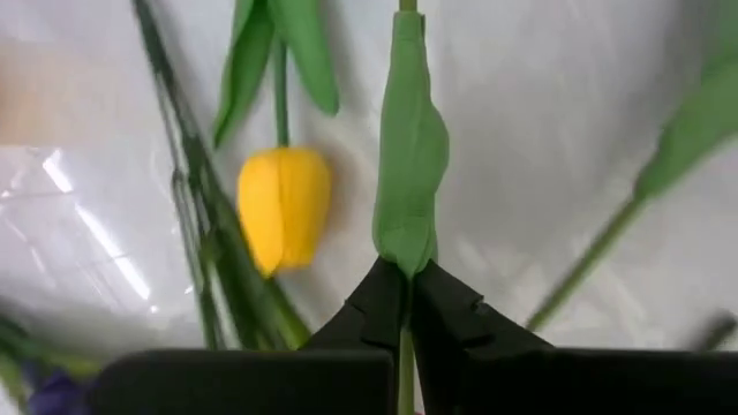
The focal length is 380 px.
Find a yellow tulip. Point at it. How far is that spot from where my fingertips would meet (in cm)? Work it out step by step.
Where the fingertips would meet: pixel (406, 276), depth: about 11.0 cm
Yellow tulip: pixel (285, 176), depth: about 13.3 cm
Forward = object depth - fingertip depth = 13.3 - 11.0 = 2.3 cm
Right of the fingertips: about -4.1 cm
Down from the fingertips: about -3.1 cm
Straight-line distance = sqrt(forward^2 + right^2 + down^2) = sqrt(2.3^2 + (-4.1)^2 + (-3.1)^2) = 5.6 cm
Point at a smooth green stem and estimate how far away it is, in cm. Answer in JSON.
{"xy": [626, 214], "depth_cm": 12.3}
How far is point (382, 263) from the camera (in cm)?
9.5
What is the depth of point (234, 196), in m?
0.166
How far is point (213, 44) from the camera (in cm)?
15.7
